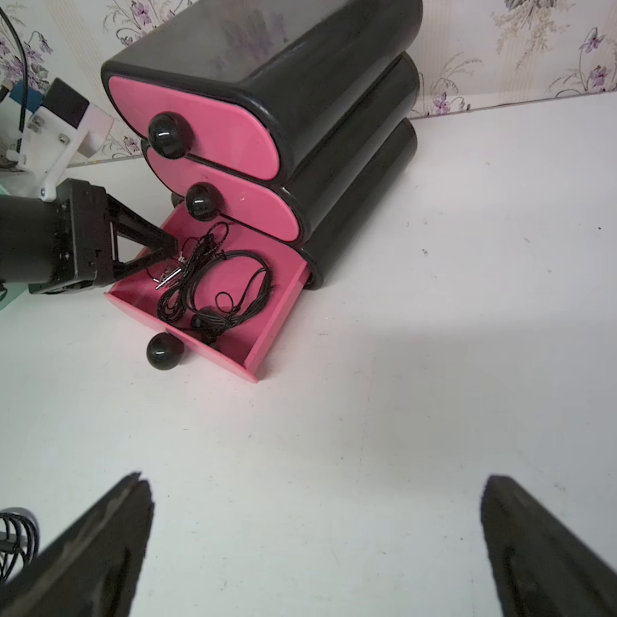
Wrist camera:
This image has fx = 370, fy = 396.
Which way should I slide the picture under the crop box to centre the bottom drawer at 135,299, right or left? right
Of the right or left border of the picture, which does the round black knob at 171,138 sit away from? right
